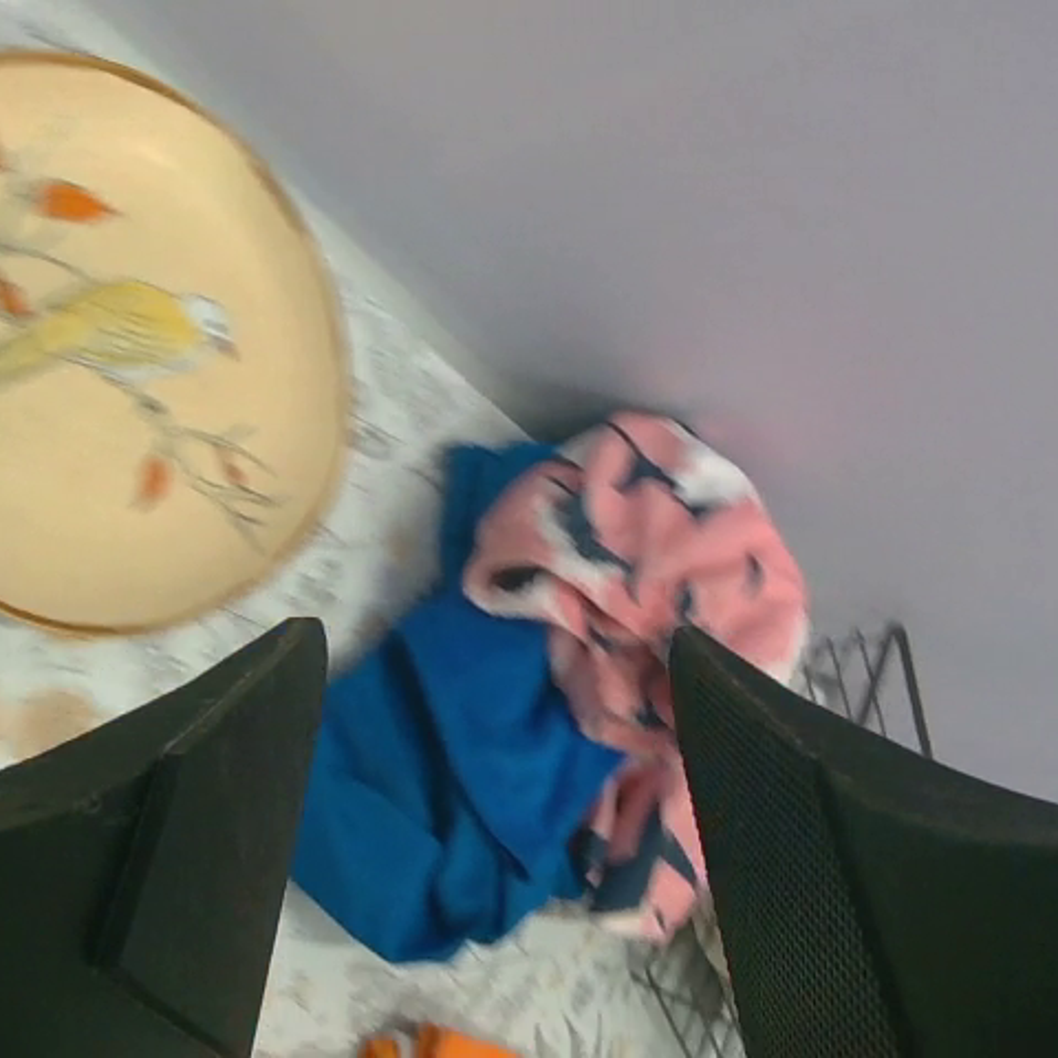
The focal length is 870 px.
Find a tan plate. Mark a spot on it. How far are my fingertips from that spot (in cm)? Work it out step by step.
Where the fingertips would meet: at (490, 641), depth ≈ 14.9 cm
Tan plate: at (82, 364), depth ≈ 30.2 cm
Ahead = object depth − fingertip depth = 30.2 − 14.9 = 15.3 cm
Right of the fingertips ≈ -14.5 cm
Down from the fingertips ≈ -7.8 cm
Distance = √(ahead² + right² + down²) = √(15.3² + (-14.5)² + (-7.8)²) = 22.5 cm
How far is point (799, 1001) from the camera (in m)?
0.081
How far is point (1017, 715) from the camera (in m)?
0.886
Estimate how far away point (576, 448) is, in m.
0.469
